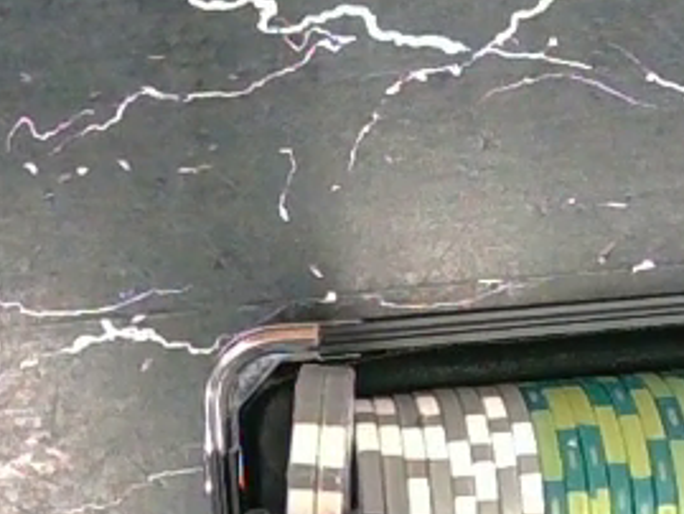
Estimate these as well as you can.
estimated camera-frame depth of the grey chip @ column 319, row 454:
14.1 cm
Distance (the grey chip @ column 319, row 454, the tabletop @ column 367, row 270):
7.0 cm
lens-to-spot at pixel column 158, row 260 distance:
20.6 cm
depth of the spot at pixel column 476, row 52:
21.0 cm
